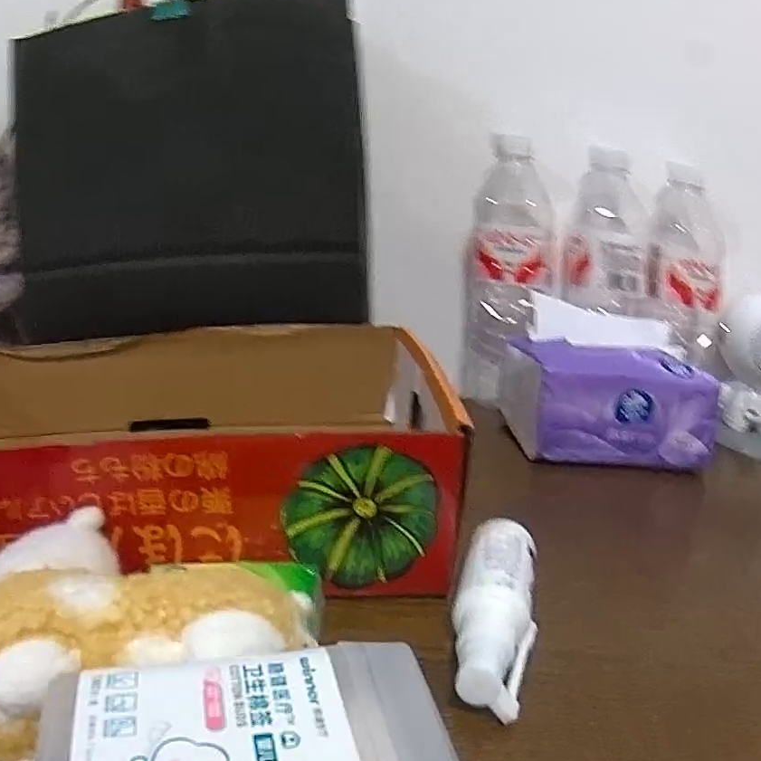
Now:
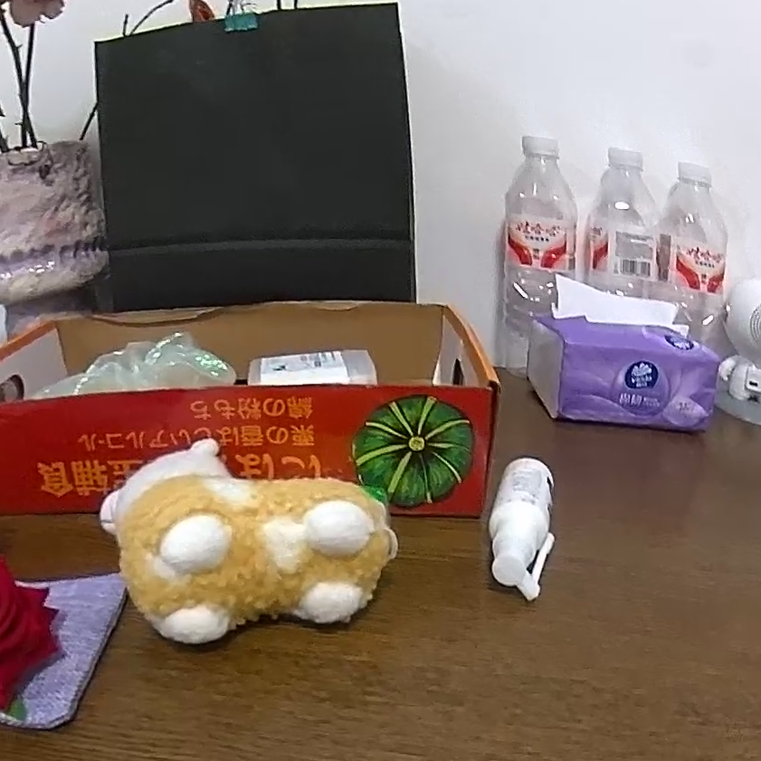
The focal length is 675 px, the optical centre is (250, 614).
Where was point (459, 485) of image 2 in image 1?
[420, 558]
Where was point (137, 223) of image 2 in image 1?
[56, 241]
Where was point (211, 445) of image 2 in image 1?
[94, 517]
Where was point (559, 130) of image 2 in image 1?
[534, 129]
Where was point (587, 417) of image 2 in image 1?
[570, 457]
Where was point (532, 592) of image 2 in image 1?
[509, 712]
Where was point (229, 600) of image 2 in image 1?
hidden
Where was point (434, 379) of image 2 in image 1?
[386, 416]
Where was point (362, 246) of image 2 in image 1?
[304, 261]
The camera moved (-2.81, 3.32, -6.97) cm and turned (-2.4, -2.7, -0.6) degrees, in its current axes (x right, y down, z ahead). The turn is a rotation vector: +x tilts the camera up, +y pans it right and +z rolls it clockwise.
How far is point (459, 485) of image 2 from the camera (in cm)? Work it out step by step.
Match in image 1: (420, 558)
Lens distortion: too large to triangulate
Estimated depth ≈ 32.4 cm
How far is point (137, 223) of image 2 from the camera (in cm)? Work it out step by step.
Match in image 1: (56, 241)
Lens distortion: too large to triangulate
Estimated depth ≈ 49.2 cm
